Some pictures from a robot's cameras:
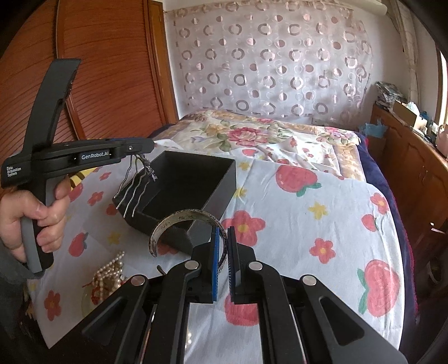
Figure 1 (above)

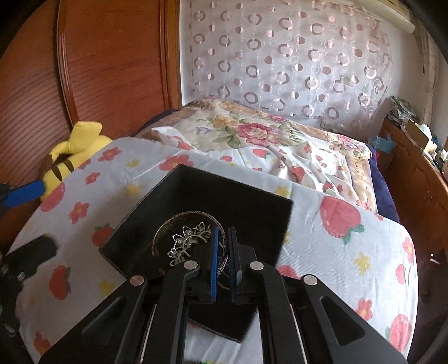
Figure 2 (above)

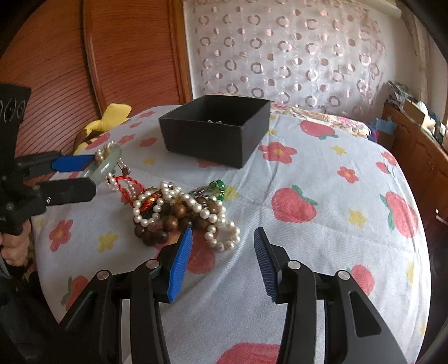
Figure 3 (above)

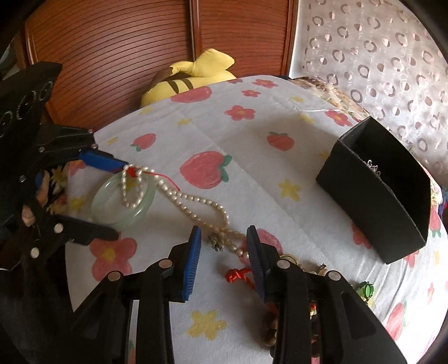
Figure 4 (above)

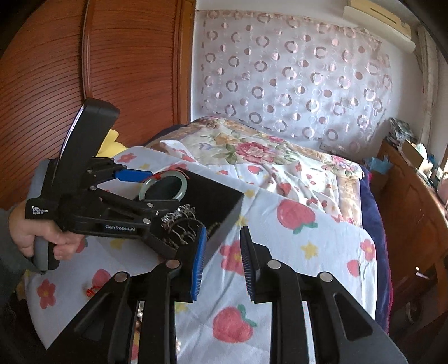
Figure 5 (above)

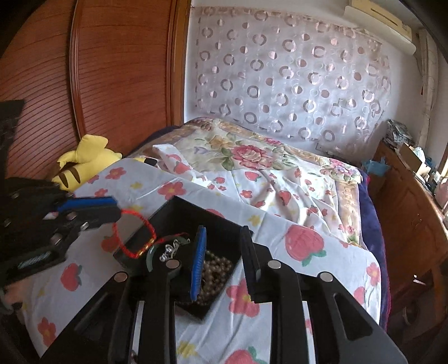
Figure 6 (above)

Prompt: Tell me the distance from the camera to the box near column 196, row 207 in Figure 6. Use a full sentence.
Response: The box near column 196, row 207 in Figure 6 sits about 234 mm away.

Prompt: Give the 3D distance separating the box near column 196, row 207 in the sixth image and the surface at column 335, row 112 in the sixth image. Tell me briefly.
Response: About 1910 mm.

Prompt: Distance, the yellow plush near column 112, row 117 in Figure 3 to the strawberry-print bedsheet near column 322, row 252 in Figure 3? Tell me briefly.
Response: About 812 mm, straight-line.

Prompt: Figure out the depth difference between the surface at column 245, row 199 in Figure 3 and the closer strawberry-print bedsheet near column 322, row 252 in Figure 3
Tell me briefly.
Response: Estimated 51 mm.

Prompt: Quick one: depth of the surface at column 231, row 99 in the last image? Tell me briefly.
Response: Estimated at 1855 mm.

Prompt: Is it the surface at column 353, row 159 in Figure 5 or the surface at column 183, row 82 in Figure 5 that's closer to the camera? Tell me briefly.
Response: The surface at column 353, row 159 in Figure 5.

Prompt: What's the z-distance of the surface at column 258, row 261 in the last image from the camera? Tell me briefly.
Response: Approximately 84 mm.

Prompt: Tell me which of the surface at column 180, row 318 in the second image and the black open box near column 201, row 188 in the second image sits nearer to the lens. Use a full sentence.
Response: The surface at column 180, row 318 in the second image is closer.

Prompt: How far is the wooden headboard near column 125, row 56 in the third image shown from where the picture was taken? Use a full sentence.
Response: The wooden headboard near column 125, row 56 in the third image shown sits about 658 mm away.

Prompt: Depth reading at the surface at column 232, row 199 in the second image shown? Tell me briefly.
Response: 175 mm.

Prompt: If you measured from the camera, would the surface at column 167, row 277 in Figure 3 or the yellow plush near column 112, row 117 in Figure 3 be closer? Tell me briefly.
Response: The surface at column 167, row 277 in Figure 3 is closer.

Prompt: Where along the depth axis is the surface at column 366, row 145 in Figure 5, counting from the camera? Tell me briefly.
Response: 1417 mm, roughly.

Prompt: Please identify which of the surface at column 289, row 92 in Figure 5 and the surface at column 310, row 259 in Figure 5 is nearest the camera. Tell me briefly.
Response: It's the surface at column 310, row 259 in Figure 5.

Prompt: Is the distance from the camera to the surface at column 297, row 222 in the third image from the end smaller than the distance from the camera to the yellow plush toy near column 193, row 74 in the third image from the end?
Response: Yep.

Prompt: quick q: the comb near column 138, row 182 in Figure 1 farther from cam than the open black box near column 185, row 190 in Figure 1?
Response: Nope.

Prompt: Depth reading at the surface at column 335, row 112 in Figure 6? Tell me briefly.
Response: Somewhere near 1431 mm.

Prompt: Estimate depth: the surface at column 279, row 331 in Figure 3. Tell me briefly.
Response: I'd estimate 84 mm.

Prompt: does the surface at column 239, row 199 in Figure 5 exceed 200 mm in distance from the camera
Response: Yep.

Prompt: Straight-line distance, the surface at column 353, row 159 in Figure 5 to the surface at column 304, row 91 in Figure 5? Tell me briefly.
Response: Around 963 mm.

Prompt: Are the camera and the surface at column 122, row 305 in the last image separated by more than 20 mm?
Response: Yep.

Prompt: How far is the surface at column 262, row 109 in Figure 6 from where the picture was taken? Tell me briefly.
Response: I'd say 1785 mm.

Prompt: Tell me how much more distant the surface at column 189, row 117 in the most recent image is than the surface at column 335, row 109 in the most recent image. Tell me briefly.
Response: My estimate is 787 mm.

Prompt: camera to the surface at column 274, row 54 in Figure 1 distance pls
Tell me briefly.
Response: Around 1361 mm.

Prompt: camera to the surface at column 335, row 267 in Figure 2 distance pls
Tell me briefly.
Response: Around 154 mm.

